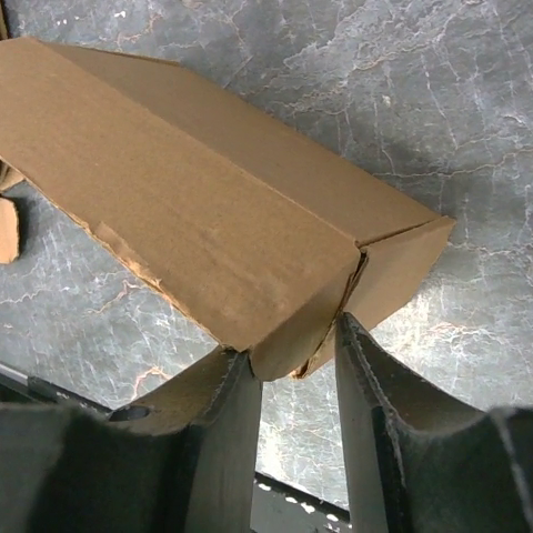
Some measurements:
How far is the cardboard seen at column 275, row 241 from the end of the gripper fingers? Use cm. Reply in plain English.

From the fingertips, the distance to the cardboard seen at column 275, row 241 comes to 2.8 cm.

